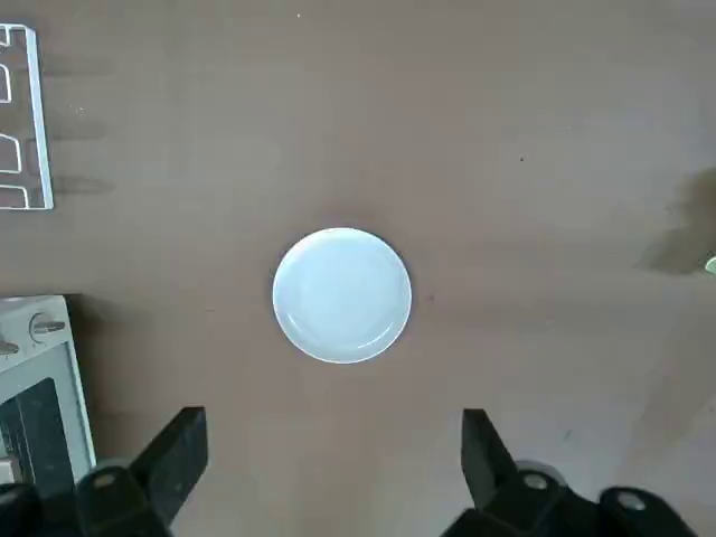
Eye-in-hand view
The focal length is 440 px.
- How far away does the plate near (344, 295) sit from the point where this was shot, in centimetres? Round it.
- Maybe 59 cm.
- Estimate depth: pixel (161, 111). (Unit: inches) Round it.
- 22 in.
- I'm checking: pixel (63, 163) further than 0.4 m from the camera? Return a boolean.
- true
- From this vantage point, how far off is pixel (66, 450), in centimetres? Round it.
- Close to 57 cm.
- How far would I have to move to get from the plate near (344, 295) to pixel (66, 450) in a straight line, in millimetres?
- Around 423 mm, point to point.
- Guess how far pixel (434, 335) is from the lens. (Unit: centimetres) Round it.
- Somewhere near 60 cm.
